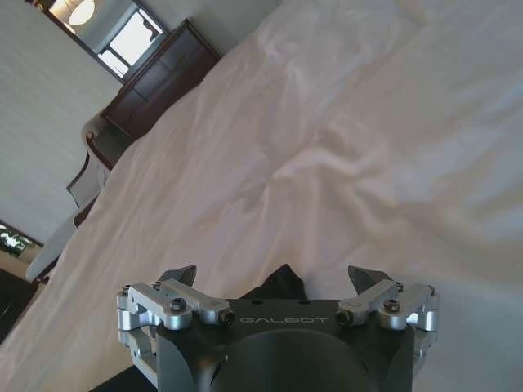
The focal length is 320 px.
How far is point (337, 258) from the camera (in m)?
0.25
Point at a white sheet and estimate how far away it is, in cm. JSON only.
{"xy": [353, 136], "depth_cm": 33.2}
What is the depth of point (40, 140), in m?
3.43
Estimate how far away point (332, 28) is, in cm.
57.0
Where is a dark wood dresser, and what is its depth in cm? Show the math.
Pixel: (176, 67)
Opposite edges: (120, 129), (203, 38)
Size in pixels = √((203 - 120)² + (129 - 38)²) = 123 px
Real size ≈ 113.8 cm
Depth = focal length × real size / size in pixels = 320 × 113.8 / 123 = 296.1 cm
